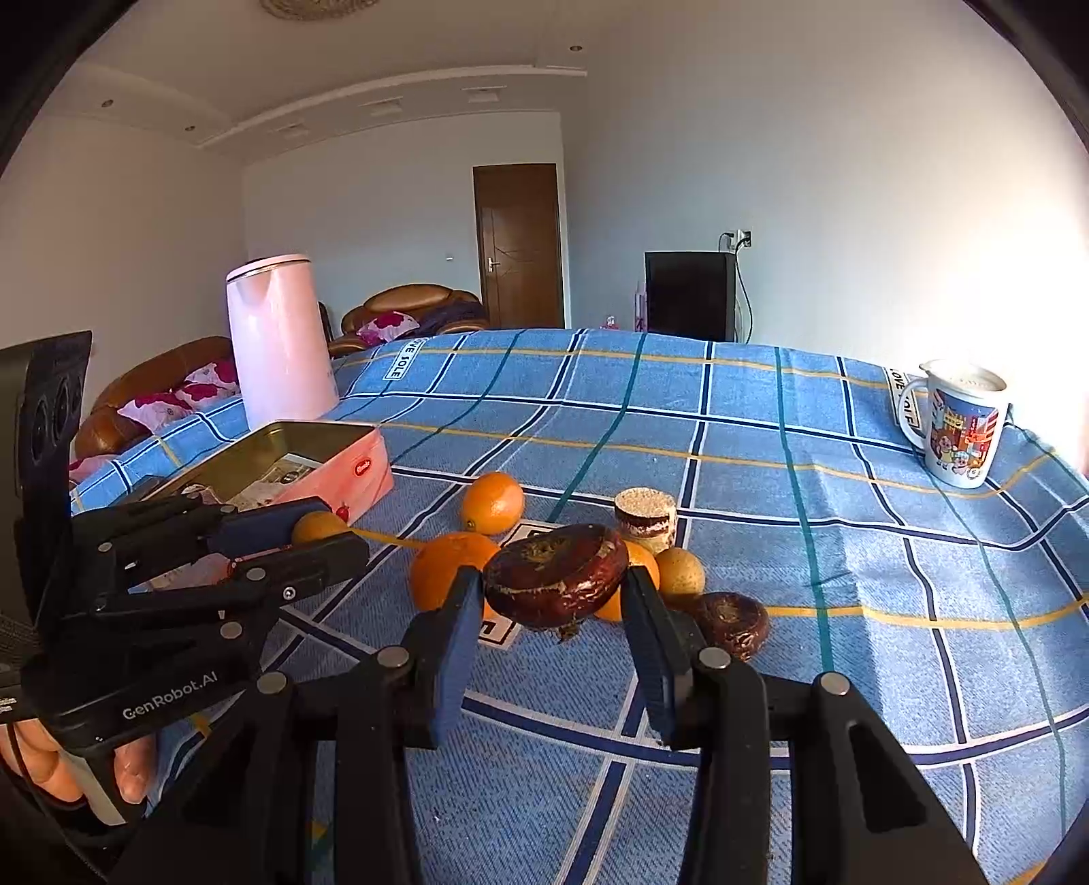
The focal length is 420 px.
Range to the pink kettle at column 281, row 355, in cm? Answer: 41.7 centimetres
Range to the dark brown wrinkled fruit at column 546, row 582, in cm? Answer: 10.4 centimetres
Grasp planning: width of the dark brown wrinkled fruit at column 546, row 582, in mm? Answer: 37 millimetres
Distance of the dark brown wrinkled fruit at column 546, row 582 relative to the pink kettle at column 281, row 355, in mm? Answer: 479 millimetres
